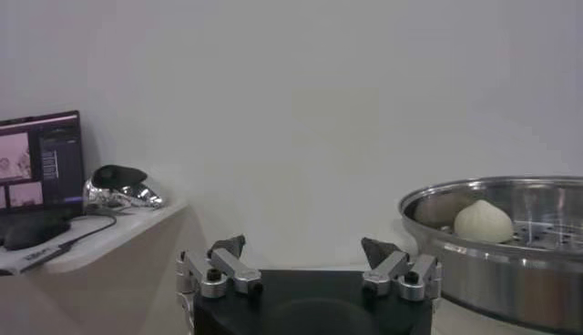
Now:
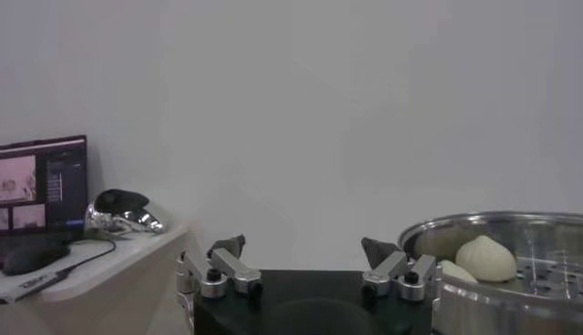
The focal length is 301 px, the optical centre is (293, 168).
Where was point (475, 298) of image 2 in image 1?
[474, 254]
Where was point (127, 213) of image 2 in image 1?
[125, 188]
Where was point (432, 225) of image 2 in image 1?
[432, 191]
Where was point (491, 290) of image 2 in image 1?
[490, 246]
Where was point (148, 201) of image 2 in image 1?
[146, 176]
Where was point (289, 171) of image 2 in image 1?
[287, 143]
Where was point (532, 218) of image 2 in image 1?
[531, 183]
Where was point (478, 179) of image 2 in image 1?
[477, 147]
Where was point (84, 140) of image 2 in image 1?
[76, 116]
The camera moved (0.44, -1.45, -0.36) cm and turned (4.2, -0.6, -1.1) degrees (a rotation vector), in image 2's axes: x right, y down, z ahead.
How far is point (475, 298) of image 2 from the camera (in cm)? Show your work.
Match in image 1: (474, 254)
Lens distortion: small
Without the rotation = (474, 254) rotated by (-4.2, 0.6, 1.1) degrees = (481, 283)
Disparity in y = 283 - 298 = -15 px
Pixels from centre = 283 - 168 = 115 px
Depth = (focal length * move down - pixels from centre * move ahead) / disparity = (301 * (-1.45) - 115 * (-0.36)) / (-15) = (-436.45 - (-41.4)) / (-15) = -395.05 / (-15) = 26.3 cm
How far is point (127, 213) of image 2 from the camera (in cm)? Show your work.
Match in image 1: (125, 188)
Lens distortion: small
Without the rotation = (125, 188) rotated by (-4.2, 0.6, 1.1) degrees = (127, 207)
Disparity in y = 207 - 213 = -6 px, too small to triangulate
Depth ~ 67.8 cm
